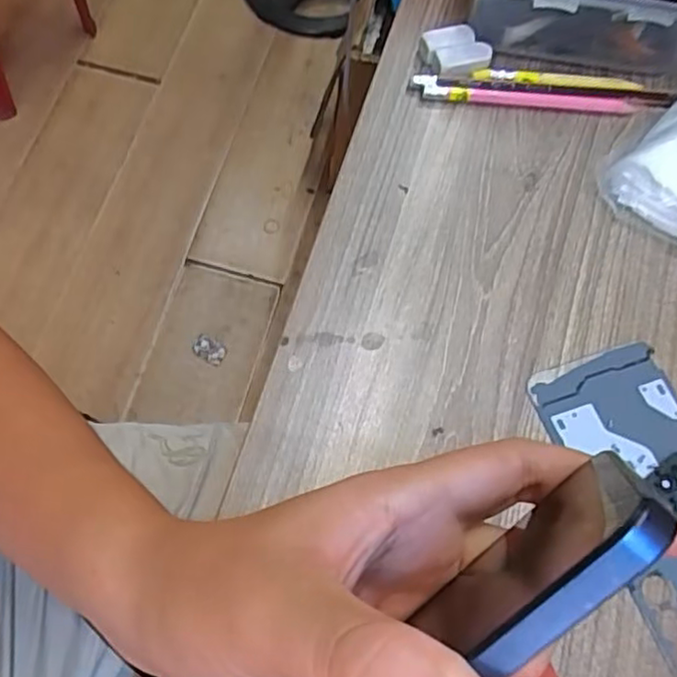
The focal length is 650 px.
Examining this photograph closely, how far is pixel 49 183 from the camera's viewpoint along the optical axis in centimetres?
129.6

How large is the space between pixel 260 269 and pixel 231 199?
0.549 ft

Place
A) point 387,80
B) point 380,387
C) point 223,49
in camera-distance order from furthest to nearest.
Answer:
point 223,49 → point 387,80 → point 380,387

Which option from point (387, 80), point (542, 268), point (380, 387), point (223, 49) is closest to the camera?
point (380, 387)

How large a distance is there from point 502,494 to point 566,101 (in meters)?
0.30

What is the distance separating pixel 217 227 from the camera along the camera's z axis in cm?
124.6

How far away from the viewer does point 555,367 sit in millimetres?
351

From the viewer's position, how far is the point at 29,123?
4.173 ft

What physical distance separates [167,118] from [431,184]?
1.01m

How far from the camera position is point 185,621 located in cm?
16.7

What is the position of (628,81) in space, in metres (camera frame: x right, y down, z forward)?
(0.171, -0.151, 0.439)

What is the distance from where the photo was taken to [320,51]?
1430 millimetres

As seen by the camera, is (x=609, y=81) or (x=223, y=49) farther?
(x=223, y=49)

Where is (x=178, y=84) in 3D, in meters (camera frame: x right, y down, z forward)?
(-0.333, -0.501, 1.359)

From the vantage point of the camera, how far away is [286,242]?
1238 millimetres

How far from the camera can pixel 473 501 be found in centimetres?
19.9

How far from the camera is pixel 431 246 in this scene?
0.38m

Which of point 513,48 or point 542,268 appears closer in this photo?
point 542,268

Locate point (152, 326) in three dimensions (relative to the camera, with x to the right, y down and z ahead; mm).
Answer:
(-335, -15, 1137)

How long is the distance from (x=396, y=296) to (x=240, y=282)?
2.848 ft

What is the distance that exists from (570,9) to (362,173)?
0.14 metres

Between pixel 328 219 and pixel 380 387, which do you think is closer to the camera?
pixel 380 387

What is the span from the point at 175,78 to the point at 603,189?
3.792ft
